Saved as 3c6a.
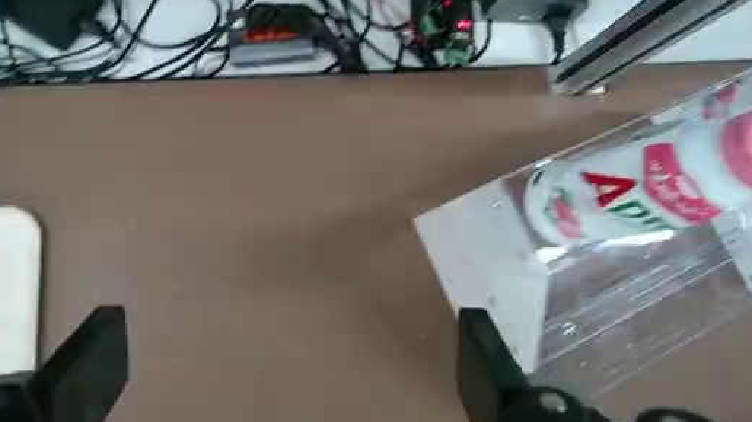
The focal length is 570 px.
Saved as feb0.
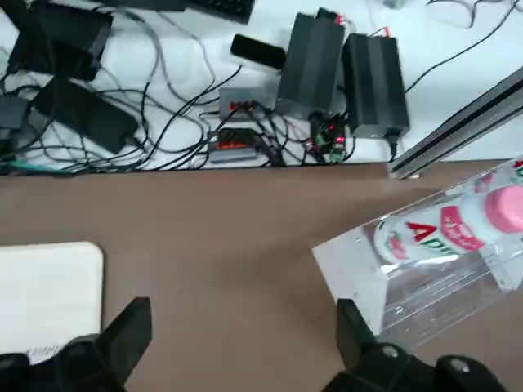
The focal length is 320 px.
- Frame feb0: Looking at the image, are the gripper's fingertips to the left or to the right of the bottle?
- Left
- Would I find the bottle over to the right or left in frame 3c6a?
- Right
